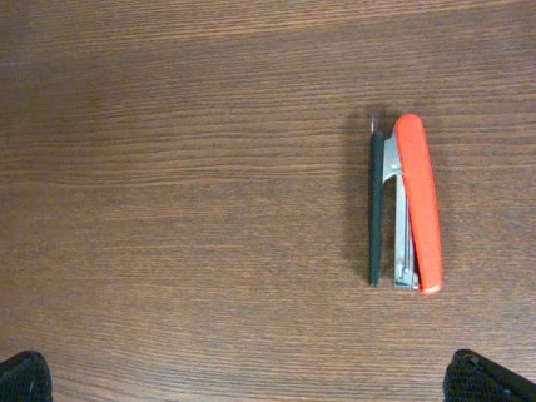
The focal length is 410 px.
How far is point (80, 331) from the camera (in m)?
0.294
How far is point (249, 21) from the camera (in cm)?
28.7
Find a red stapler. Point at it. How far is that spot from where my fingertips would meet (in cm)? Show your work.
Where the fingertips would meet: pixel (246, 370), depth ≈ 9.5 cm
Red stapler: pixel (398, 154), depth ≈ 23.7 cm
Forward = object depth − fingertip depth = 23.7 − 9.5 = 14.2 cm
Right of the fingertips ≈ 8.7 cm
Down from the fingertips ≈ -7.6 cm
Total distance = √(forward² + right² + down²) = √(14.2² + 8.7² + (-7.6)²) = 18.3 cm
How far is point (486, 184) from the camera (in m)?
0.244
